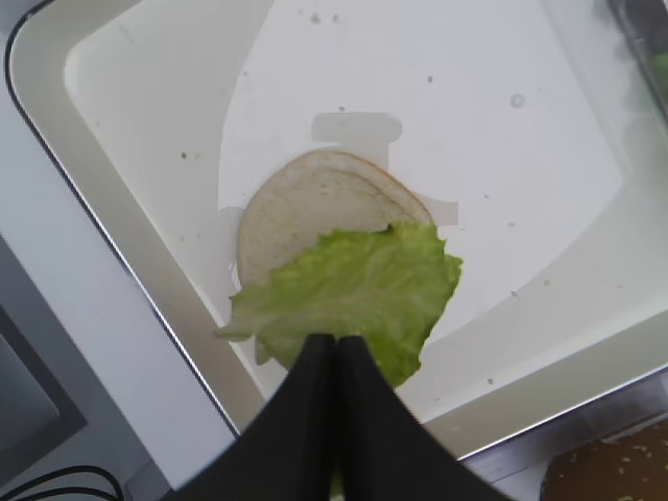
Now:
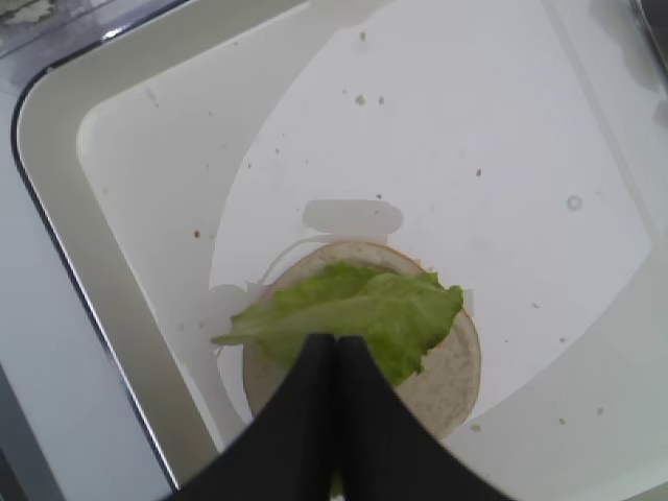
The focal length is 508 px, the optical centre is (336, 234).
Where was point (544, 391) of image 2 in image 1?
[499, 268]
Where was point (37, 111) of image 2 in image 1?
[25, 55]
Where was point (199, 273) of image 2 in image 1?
[192, 192]
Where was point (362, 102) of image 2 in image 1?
[322, 20]
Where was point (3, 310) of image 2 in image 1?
[27, 237]
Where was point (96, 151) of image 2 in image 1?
[84, 88]
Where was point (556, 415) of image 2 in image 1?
[510, 288]
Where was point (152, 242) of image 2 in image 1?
[147, 167]
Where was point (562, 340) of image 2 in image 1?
[513, 224]
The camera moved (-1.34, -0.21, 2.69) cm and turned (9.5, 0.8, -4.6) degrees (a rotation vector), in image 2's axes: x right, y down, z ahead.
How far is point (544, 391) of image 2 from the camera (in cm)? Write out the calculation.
In image 1: (499, 268)
Lens distortion: small
Corrected for the turn = (499, 268) rotated by (-9.5, -0.8, 4.6) degrees = (489, 367)
Shift in x = 489 - 544 = -55 px
Pixels from centre = 489 - 336 = 153 px
Depth = (focal length * move right - pixels from centre * move ahead) / shift = (508 * (-1.34) - 153 * 2.69) / (-55) = (-680.72 - 411.57) / (-55) = -1092.29 / (-55) = 19.9 cm
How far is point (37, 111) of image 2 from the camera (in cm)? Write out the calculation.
In image 1: (25, 55)
Lens distortion: small
Corrected for the turn = (25, 55) rotated by (-9.5, -0.8, 4.6) degrees = (41, 121)
Shift in y = 121 - 111 = 10 px
Pixels from centre = 121 - 234 = -113 px
Depth = (focal length * move down - pixels from centre * move ahead) / shift = (508 * (-0.21) - (-113) * 2.69) / 10 = (-106.68 - (-303.97)) / 10 = 197.29 / 10 = 19.7 cm
